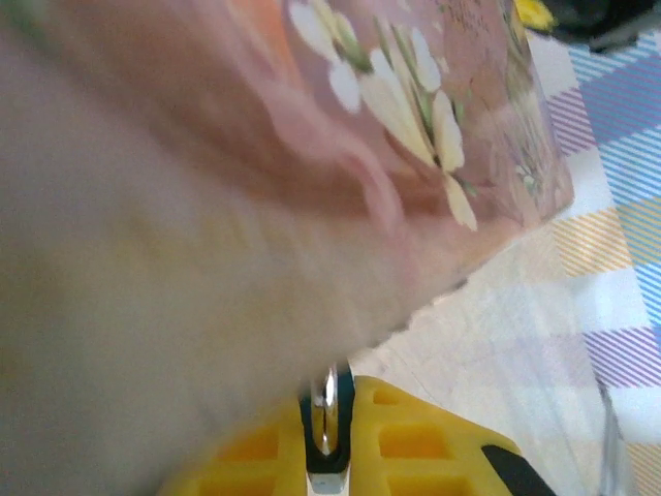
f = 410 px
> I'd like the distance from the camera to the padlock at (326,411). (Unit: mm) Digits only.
74
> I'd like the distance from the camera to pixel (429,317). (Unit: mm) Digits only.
223
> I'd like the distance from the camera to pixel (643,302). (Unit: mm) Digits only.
561
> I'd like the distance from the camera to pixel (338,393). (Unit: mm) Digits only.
77
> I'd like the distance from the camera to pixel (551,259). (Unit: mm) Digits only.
505
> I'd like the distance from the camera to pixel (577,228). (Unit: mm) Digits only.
591
